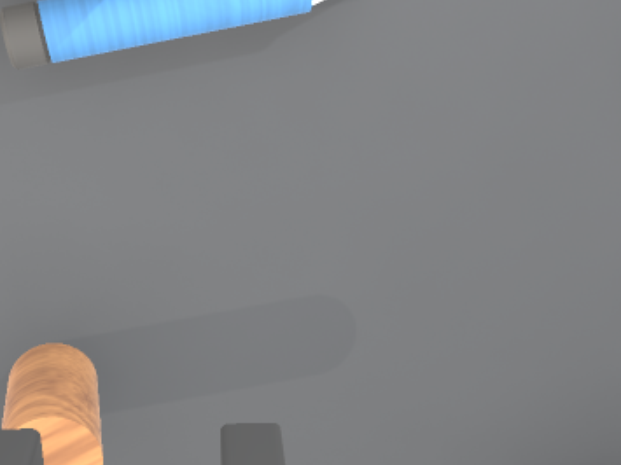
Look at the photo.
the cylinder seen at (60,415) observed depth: 0.18 m
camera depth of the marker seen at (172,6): 0.18 m
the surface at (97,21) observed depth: 0.18 m
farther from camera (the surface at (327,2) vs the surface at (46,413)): the surface at (327,2)
